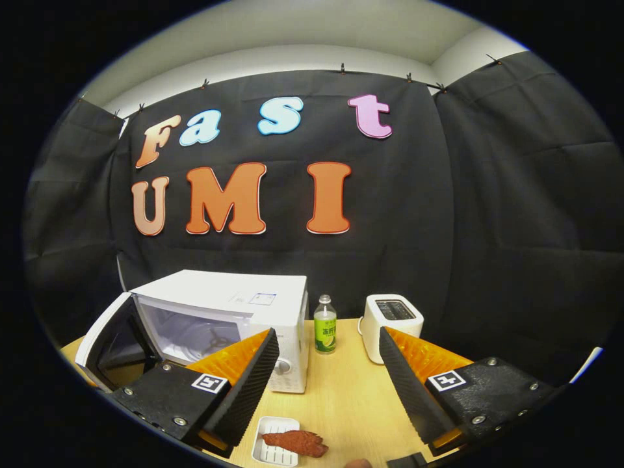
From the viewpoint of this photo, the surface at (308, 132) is 76.9 cm away.
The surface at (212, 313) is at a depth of 33.6 cm.
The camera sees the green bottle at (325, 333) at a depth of 48.7 cm.
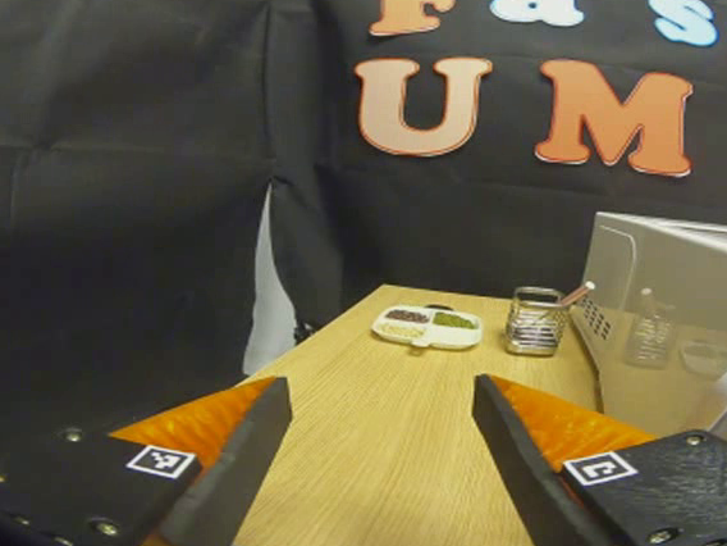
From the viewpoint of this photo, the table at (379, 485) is 29.4 cm away.
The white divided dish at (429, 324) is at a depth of 65.6 cm.
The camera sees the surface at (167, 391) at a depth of 87.1 cm.
